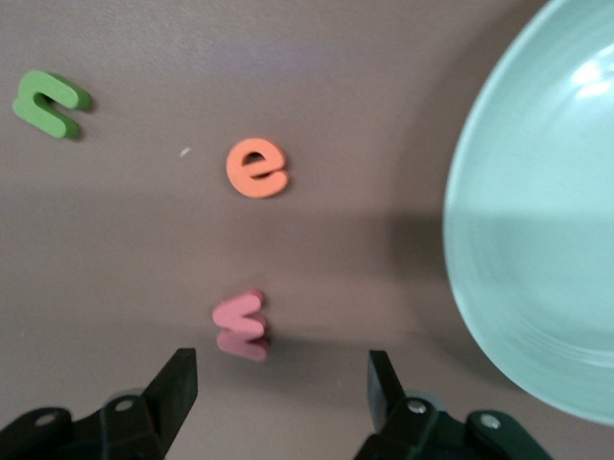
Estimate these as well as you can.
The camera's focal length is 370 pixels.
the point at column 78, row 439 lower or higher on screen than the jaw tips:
Lower
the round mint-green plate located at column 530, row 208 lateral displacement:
Right: 10.7 cm
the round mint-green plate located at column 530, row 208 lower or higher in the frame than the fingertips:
Higher
